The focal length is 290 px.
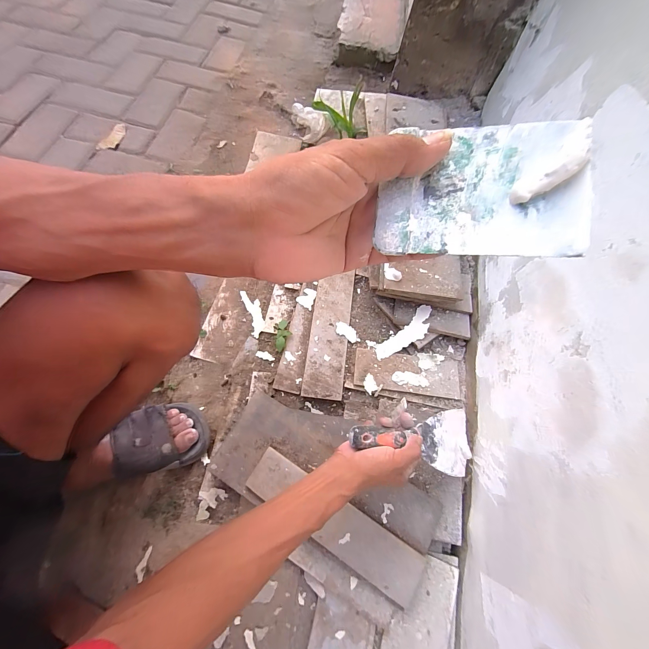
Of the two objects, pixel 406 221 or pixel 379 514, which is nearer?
pixel 406 221

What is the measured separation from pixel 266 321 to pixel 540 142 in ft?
1.68

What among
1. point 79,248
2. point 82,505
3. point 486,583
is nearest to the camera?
point 79,248

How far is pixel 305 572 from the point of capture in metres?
0.43

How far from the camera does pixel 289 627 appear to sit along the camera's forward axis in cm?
41.4

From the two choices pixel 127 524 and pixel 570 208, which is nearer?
pixel 570 208

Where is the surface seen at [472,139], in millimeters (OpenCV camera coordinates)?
(85, -107, 165)

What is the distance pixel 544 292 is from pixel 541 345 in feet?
0.25

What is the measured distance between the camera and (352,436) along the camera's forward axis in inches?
14.78

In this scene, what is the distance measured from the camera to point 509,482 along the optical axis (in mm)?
386

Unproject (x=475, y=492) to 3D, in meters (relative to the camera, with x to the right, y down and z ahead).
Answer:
(0.236, 0.263, 0.450)

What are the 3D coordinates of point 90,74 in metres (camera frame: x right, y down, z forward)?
(-0.705, -0.754, 0.866)

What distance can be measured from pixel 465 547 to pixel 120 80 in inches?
56.34

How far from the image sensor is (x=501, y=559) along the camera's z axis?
0.37 metres

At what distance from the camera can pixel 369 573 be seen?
409mm

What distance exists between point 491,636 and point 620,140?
622 millimetres

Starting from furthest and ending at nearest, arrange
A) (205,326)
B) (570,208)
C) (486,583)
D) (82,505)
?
(205,326)
(82,505)
(486,583)
(570,208)

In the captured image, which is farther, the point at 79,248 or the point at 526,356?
the point at 526,356

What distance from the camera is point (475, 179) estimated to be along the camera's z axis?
0.527ft

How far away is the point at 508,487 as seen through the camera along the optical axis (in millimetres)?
387

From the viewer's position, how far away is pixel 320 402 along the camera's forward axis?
0.54m

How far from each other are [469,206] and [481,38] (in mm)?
888

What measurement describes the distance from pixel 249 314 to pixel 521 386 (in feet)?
1.62
